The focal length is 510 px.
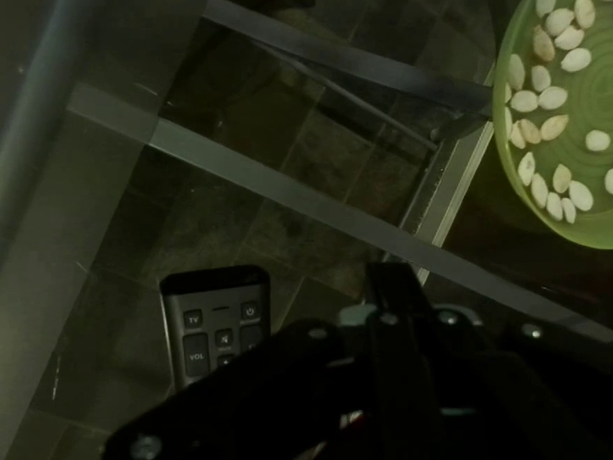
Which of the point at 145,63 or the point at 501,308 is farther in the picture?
the point at 501,308

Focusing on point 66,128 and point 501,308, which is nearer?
point 66,128

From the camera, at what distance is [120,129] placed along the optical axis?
0.811 ft

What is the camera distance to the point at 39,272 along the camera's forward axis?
0.812ft

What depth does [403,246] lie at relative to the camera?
31.0cm

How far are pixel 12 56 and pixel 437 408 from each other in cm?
22.9

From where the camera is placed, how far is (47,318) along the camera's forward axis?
0.253 m

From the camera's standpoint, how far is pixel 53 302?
9.92 inches

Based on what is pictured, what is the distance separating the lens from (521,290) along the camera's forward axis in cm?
34.4

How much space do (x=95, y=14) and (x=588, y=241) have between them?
0.293 meters

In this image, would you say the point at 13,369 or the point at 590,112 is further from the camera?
the point at 590,112

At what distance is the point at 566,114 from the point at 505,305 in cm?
12.8

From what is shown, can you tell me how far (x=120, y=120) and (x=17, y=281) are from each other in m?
0.092

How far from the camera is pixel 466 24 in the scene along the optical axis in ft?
0.962

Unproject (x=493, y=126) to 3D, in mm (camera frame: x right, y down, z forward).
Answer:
(103, -57, 284)

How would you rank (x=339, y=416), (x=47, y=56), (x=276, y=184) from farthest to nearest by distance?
1. (x=276, y=184)
2. (x=47, y=56)
3. (x=339, y=416)

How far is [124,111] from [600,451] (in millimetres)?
233

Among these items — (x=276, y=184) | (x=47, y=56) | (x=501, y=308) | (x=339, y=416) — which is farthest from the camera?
(x=501, y=308)

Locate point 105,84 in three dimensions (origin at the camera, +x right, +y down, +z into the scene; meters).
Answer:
(-0.095, -0.069, 0.241)

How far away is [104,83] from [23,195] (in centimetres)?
6.5

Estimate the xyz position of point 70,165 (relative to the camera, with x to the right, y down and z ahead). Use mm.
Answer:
(-113, -31, 243)

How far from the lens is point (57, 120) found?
0.776 feet

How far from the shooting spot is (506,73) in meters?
0.278
